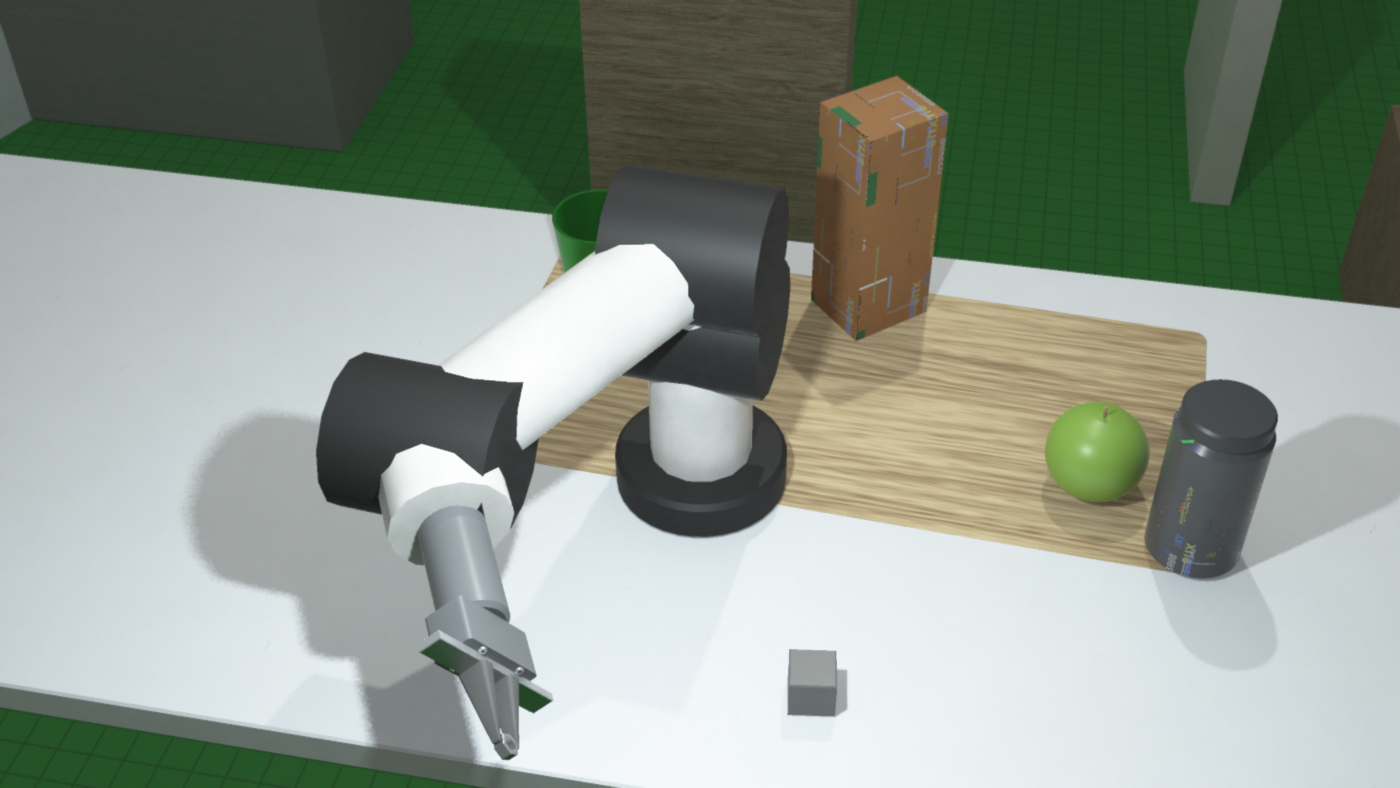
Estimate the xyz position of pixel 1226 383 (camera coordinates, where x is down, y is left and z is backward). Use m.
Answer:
(-0.007, -0.374, -1.155)

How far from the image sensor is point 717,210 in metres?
1.078

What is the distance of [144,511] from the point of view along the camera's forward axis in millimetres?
1268

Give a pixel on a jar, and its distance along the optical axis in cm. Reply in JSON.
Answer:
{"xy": [1211, 478], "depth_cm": 113.5}

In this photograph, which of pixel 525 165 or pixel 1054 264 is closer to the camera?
pixel 1054 264

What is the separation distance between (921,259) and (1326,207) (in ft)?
6.753

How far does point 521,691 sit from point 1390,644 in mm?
633

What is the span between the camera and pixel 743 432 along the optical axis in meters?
1.228

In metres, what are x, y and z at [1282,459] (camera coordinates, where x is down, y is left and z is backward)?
(0.052, -0.466, -1.303)

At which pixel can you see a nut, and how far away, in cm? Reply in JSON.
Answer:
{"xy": [506, 747], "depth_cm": 89.1}

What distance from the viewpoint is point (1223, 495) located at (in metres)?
1.143

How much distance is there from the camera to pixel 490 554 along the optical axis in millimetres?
976

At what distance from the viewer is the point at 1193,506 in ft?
3.801

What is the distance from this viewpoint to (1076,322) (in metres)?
1.434

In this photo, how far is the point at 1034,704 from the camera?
1.124 metres

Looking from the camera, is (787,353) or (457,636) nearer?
(457,636)

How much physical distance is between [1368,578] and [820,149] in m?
0.541

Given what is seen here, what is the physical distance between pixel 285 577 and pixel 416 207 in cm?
47.8

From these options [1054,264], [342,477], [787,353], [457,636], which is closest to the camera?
[457,636]
